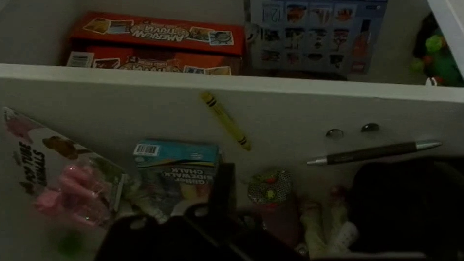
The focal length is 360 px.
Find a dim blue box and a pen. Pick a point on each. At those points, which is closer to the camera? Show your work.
Dim blue box: pixel (317, 9), depth ≈ 49.7 cm
Pen: pixel (404, 148), depth ≈ 36.0 cm
Compare the depths: 36.0 < 49.7
Closer to the camera: pen
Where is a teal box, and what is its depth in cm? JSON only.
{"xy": [176, 164], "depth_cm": 36.8}
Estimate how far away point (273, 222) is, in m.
0.41
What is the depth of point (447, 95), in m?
0.33
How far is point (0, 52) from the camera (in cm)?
46.8
